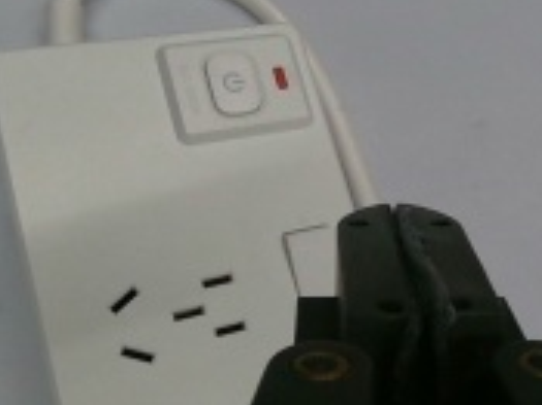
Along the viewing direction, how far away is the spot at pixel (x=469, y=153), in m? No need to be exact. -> around 0.23 meters
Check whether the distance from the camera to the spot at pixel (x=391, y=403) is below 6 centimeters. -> no
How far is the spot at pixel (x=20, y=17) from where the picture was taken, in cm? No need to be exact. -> around 21 centimeters
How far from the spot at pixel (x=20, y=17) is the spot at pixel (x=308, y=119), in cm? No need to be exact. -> around 9 centimeters
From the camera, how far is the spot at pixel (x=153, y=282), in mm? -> around 170 millimeters
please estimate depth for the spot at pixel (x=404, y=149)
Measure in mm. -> around 222 millimeters
